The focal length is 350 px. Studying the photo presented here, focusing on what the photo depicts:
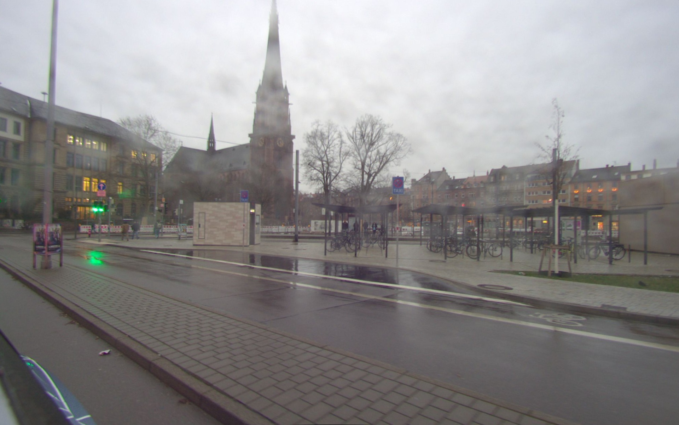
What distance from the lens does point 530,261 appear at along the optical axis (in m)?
16.6

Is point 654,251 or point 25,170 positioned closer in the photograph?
point 654,251

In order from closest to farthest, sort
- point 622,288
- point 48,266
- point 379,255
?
point 622,288
point 48,266
point 379,255

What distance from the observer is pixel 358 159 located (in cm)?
6015

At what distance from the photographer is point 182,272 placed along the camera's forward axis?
35.1 feet

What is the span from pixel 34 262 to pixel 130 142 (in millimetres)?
62665

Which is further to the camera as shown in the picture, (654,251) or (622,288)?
(654,251)

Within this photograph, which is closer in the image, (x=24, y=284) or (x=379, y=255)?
(x=24, y=284)

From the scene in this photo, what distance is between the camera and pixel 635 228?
23.0m

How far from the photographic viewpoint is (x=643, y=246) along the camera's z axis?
22.4 m

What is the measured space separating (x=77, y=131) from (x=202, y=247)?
66.3 metres

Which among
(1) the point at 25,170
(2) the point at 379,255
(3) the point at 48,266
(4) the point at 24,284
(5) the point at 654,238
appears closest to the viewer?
(4) the point at 24,284

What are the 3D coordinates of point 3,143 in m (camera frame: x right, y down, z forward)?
(-56.39, -11.12, 60.11)

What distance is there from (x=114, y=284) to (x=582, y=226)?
90.1 feet

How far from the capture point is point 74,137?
7040cm

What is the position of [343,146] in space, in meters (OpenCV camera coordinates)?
(1.77, -11.84, 66.53)

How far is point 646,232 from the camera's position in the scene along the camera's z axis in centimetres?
2216

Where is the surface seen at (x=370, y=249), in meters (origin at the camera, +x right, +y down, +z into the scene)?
(2.33, 2.35, 22.44)

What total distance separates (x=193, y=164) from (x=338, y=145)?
104ft

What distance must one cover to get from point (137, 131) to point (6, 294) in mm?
67542

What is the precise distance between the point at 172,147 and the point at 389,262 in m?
61.1

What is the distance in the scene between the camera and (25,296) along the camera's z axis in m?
7.05

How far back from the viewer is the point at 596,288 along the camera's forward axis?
8.82 metres
